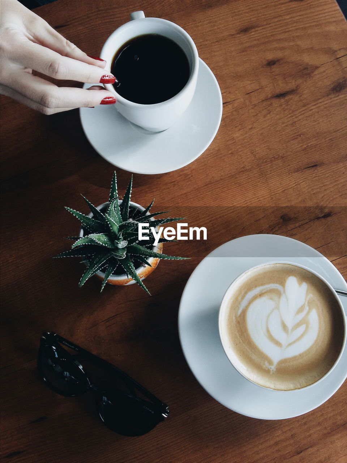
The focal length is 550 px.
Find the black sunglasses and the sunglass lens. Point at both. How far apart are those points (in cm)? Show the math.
Black sunglasses: at (107, 398), depth ≈ 53.6 cm
Sunglass lens: at (127, 413), depth ≈ 53.2 cm
Gap across the image ≈ 2.3 cm
Depth gap = 53.6 - 53.2 = 0.4 cm
Total distance = √(gap across the image² + depth gap²) = √(2.3² + 0.4²) = 2.3 cm
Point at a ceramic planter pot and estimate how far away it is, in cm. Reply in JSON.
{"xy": [140, 269], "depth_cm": 50.5}
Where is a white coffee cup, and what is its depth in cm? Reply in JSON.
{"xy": [164, 108], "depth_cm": 47.9}
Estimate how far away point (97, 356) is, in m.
0.55
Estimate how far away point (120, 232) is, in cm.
47.6
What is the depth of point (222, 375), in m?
0.52
